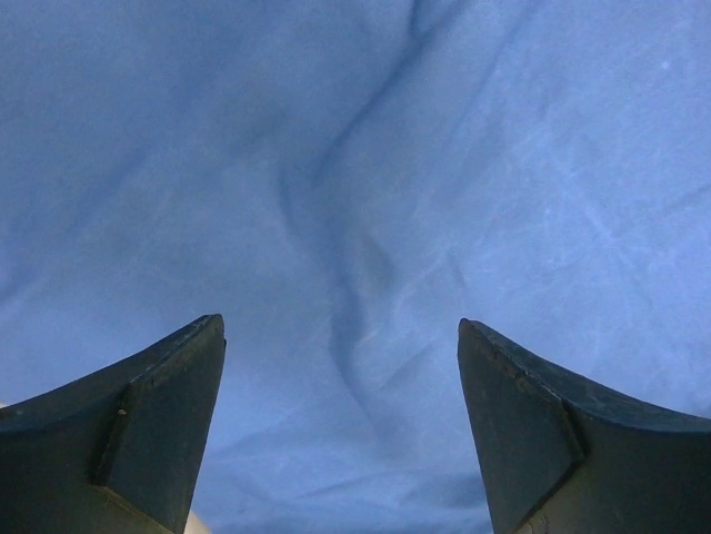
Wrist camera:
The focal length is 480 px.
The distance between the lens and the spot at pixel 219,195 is 17.3 centimetres.
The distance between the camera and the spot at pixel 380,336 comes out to 21.6 centimetres.
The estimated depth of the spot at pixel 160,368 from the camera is 10.0 centimetres.
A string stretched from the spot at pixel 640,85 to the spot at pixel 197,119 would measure 13.8 centimetres.
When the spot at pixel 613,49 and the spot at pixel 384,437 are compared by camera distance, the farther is the spot at pixel 384,437.
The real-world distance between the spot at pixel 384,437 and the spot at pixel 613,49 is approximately 20.4 centimetres.
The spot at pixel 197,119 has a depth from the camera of 15.5 centimetres.
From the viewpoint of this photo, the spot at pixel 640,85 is 14.8 centimetres away.
